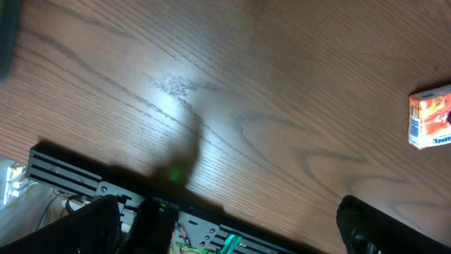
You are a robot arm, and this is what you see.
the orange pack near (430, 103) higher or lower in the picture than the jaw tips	higher
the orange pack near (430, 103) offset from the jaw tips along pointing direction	19.1 centimetres
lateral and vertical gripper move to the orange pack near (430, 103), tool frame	24.8 centimetres to the right, then 2.3 centimetres down
